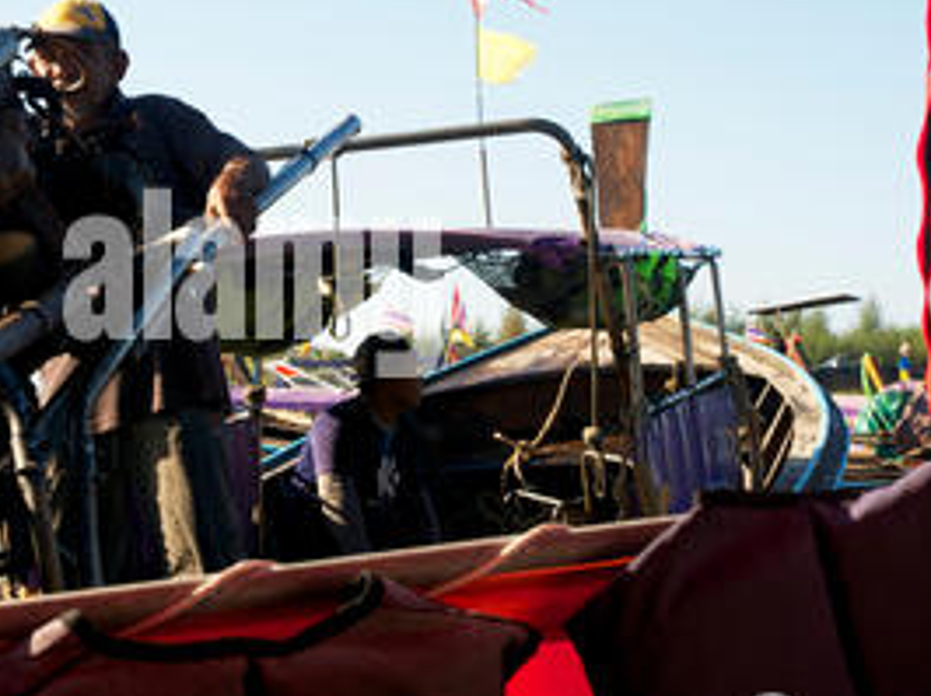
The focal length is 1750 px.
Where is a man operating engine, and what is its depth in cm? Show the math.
Location: (176, 368)
Edge pixels: (99, 5), (183, 571)
Apparent size = √((183 - 99)² + (571 - 5)²) = 572 px
True size ≈ 123.6 cm
Distance = focal length × true size / apparent size = 1750 × 123.6 / 572 = 378.1 cm
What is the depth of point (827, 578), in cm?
211.7
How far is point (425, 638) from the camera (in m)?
2.035
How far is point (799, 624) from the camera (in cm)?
208.3
